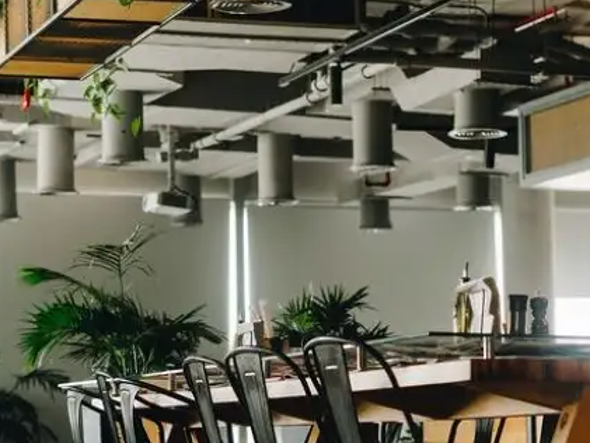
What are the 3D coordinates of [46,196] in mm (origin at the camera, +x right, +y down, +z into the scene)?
(-2472, -245, 16862)

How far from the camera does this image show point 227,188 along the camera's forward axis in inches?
683

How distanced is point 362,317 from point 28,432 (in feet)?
12.3

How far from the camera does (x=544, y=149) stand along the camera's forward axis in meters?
10.2

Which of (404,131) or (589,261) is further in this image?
(589,261)

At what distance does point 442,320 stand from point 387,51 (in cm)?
790

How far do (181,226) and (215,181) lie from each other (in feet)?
3.16

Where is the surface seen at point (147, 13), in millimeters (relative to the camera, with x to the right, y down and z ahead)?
(-490, -693, 5649)

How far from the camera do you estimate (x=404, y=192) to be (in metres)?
15.8

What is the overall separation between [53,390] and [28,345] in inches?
277

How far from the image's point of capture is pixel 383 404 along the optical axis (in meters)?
4.30

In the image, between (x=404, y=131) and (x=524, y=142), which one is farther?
(x=404, y=131)

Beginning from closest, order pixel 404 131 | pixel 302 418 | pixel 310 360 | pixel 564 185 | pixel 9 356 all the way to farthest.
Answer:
pixel 310 360
pixel 302 418
pixel 564 185
pixel 404 131
pixel 9 356

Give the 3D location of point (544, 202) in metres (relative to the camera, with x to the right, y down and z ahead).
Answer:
(2.46, -0.19, 16.80)

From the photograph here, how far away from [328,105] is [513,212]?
5230 millimetres

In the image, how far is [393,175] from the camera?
1564cm

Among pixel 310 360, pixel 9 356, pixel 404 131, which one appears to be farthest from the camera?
pixel 9 356

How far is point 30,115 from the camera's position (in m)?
12.9

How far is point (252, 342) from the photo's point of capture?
230 inches

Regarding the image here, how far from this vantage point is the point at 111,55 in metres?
6.25

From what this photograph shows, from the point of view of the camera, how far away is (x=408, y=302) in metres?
17.7

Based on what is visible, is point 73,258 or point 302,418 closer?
point 302,418

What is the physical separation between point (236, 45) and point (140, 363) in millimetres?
1864
